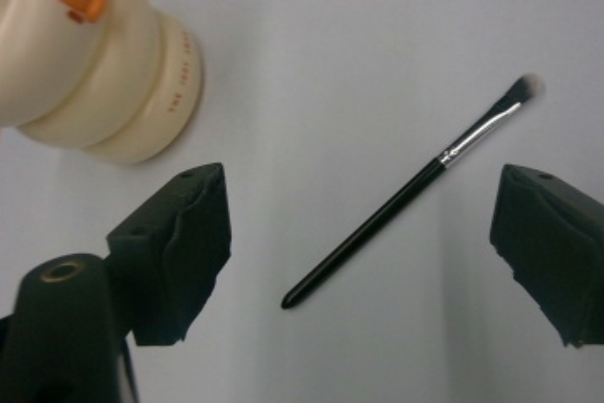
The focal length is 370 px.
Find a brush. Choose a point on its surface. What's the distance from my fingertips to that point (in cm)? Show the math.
Where the fingertips would meet: pixel (369, 208), depth ≈ 11.2 cm
Brush: pixel (410, 188), depth ≈ 16.8 cm
Forward = object depth − fingertip depth = 16.8 − 11.2 = 5.6 cm
Right of the fingertips ≈ 2.4 cm
Down from the fingertips ≈ -0.8 cm
Straight-line distance = √(forward² + right² + down²) = √(5.6² + 2.4² + (-0.8)²) = 6.1 cm
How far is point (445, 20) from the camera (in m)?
0.179
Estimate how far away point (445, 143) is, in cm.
16.9
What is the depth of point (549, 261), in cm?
8.2
